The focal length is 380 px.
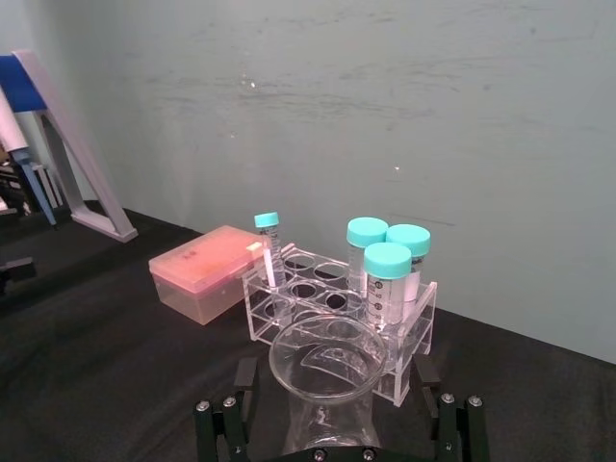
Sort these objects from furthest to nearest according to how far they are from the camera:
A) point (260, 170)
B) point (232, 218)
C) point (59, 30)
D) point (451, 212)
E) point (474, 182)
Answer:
point (59, 30) > point (232, 218) > point (260, 170) > point (451, 212) > point (474, 182)

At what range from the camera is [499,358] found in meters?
0.336

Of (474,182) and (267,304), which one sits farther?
(474,182)

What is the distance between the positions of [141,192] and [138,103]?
0.295m

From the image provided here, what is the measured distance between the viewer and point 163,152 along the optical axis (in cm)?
106.0

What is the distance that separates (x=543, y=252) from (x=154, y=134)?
0.968 m

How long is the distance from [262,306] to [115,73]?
38.33 inches

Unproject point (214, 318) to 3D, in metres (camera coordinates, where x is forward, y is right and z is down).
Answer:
(0.409, -0.101, 0.093)

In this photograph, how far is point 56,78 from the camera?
1.242 metres

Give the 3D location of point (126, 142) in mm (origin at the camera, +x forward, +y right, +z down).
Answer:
(1151, -553, -271)

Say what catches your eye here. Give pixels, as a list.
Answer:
- clear glass conical beaker (327, 351)

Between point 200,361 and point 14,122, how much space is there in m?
0.379

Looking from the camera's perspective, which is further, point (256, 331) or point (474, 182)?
point (474, 182)

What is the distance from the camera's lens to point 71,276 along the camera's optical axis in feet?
1.649

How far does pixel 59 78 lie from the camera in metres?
1.229

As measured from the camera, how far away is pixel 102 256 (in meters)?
0.548

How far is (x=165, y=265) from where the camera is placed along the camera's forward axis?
412 millimetres

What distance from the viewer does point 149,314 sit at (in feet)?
1.388
